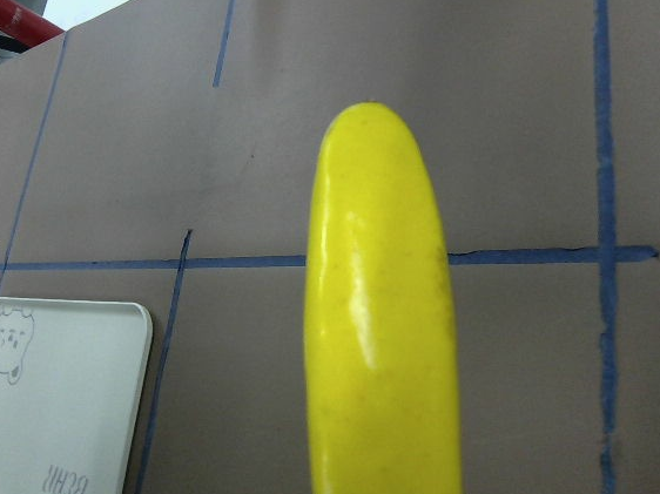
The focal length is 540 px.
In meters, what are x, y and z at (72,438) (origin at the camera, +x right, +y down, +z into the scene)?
(-0.281, 0.209, 0.595)

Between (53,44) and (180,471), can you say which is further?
(53,44)

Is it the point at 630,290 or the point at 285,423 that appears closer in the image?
the point at 630,290

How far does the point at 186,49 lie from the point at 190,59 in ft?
0.068

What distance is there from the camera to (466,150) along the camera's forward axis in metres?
0.409

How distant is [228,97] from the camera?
0.594 metres

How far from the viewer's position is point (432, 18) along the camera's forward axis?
1.508 ft

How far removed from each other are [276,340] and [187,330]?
0.116 metres

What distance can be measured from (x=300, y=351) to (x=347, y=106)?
221mm

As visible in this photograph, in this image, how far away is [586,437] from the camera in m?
0.317

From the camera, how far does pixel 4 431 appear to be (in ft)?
2.227

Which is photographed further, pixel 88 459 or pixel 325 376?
pixel 88 459

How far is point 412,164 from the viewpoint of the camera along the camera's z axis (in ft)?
0.471

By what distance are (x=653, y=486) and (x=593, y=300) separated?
0.105 metres

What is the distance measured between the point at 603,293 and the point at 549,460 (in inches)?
4.15

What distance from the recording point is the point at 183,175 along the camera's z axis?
604 millimetres

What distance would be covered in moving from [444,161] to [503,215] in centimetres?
6.7

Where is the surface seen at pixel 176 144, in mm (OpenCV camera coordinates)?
(-177, -118, 626)

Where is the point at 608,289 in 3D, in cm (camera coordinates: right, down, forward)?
(16.9, 2.6, 33.0)

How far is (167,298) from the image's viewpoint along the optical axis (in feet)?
1.856

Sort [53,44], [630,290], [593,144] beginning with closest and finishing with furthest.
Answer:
[630,290]
[593,144]
[53,44]

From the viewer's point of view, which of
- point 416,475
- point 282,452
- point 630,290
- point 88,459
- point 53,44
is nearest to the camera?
point 416,475

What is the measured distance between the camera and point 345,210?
13.6 cm
